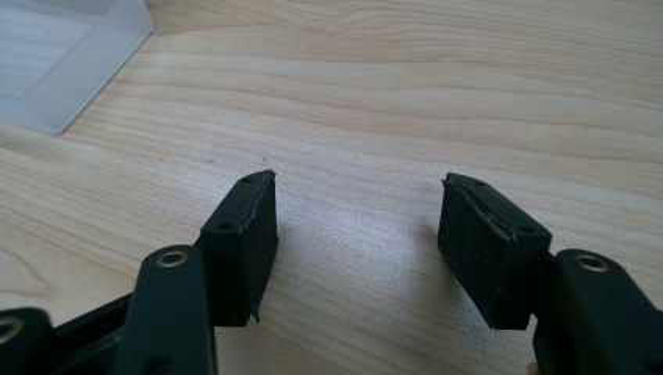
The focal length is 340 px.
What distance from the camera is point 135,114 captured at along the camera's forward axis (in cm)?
13.3

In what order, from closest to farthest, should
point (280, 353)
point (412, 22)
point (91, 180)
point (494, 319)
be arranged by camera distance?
point (494, 319), point (280, 353), point (91, 180), point (412, 22)

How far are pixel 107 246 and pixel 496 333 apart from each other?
0.394ft

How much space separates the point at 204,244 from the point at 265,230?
19mm

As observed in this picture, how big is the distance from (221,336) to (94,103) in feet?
0.35

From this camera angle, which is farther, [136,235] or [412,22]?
[412,22]

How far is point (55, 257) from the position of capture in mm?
105

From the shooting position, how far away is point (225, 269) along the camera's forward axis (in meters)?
0.07

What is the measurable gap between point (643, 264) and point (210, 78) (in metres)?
0.17

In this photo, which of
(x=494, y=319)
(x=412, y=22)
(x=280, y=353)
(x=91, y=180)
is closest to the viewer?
(x=494, y=319)

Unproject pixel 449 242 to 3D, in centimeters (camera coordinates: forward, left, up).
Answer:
(9.1, -3.2, -1.5)

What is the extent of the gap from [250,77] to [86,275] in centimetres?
9.4

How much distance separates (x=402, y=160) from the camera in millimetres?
124

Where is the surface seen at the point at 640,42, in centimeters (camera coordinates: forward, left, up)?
(15.7, -14.4, 6.7)

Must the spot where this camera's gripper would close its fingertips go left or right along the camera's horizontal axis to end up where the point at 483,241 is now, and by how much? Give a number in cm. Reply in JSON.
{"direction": "right", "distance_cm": 2.4}

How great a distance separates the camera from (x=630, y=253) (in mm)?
107

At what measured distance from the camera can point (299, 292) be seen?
10.0 cm

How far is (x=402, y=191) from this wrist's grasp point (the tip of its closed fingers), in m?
0.02

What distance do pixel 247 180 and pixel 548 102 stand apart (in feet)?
0.41

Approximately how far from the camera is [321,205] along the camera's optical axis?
0.12 metres

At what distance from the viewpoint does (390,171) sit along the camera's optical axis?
4.79 inches

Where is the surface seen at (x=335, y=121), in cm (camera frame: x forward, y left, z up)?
(13.3, -0.2, 2.6)

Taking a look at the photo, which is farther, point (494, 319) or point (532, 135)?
point (532, 135)

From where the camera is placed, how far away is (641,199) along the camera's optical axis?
117 mm

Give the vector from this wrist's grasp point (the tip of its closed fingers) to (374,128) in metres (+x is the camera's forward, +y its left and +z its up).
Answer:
(0.018, -0.008, 0.029)

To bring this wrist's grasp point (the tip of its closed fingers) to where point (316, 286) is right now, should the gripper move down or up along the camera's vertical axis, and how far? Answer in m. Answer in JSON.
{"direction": "down", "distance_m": 0.023}

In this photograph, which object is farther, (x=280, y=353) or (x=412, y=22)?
(x=412, y=22)
